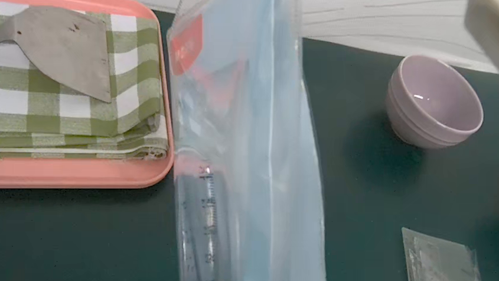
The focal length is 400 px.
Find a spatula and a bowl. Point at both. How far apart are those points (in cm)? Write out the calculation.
Spatula: at (59, 36), depth ≈ 35.1 cm
Bowl: at (426, 87), depth ≈ 49.0 cm
Difference across the image ≈ 38.0 cm
Depth difference = 49.0 − 35.1 = 13.9 cm
Straight-line distance = √(difference across the image² + depth difference²) = √(38.0² + 13.9²) = 40.5 cm
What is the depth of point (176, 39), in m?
0.123
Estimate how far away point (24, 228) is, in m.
0.289
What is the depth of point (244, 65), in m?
0.103
